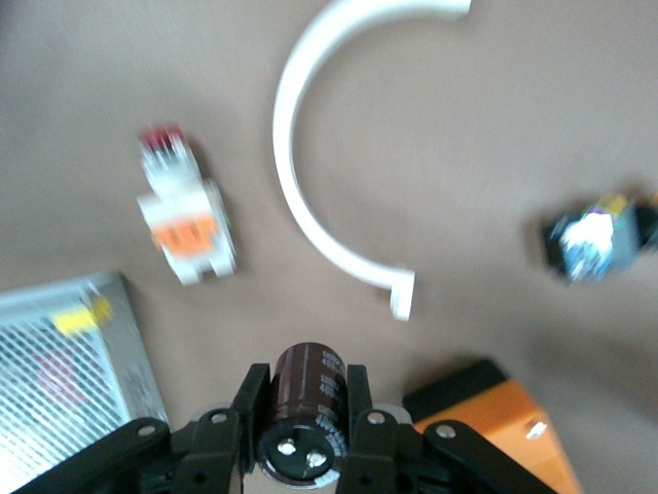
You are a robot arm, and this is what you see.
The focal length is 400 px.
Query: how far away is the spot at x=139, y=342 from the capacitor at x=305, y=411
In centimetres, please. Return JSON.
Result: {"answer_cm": 16.6}
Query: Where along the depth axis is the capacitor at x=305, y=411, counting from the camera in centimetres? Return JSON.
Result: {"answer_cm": 13.1}
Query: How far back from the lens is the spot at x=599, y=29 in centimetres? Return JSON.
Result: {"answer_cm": 21.9}
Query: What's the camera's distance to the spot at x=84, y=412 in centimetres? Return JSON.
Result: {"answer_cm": 22.6}
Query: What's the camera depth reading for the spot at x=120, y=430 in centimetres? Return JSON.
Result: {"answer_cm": 11.0}
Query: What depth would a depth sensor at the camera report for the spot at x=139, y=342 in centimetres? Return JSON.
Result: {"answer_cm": 25.1}
